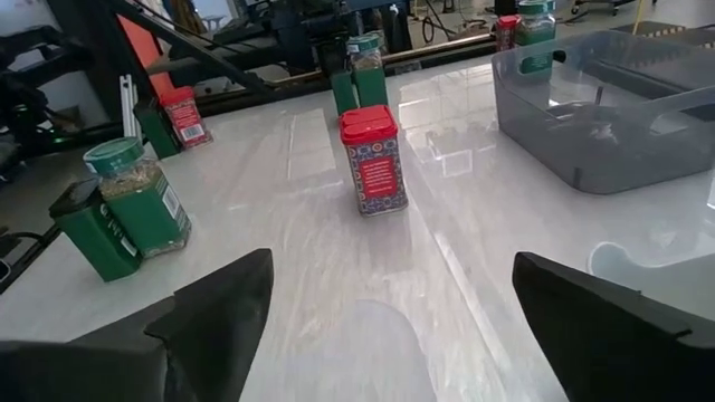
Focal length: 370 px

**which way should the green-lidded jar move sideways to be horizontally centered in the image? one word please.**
right

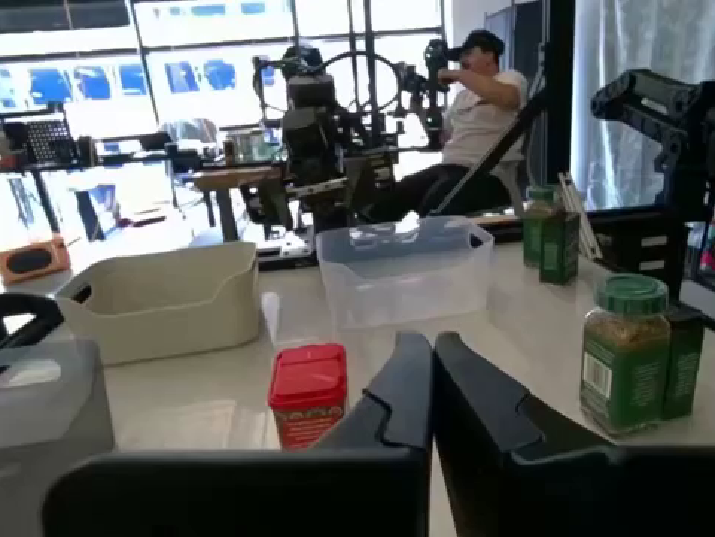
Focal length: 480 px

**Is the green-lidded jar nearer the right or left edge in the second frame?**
right

